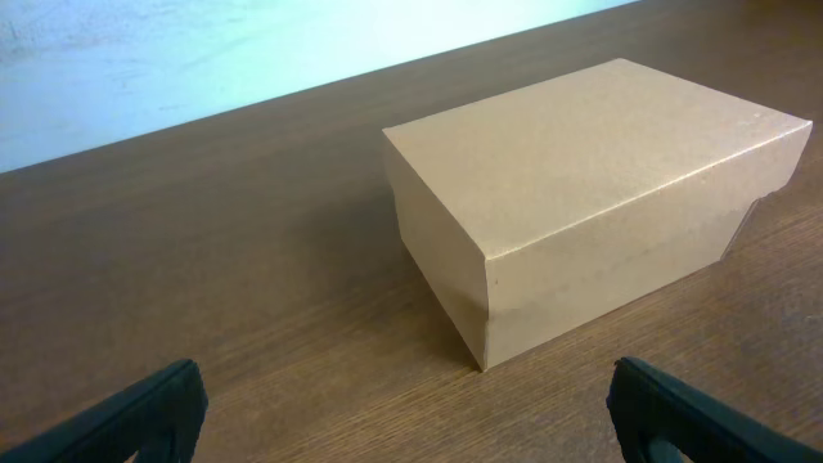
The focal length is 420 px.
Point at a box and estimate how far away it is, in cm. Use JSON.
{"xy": [579, 184], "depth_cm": 21.0}
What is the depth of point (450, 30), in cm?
62.5
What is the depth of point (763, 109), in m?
0.233
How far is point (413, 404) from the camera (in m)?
0.240
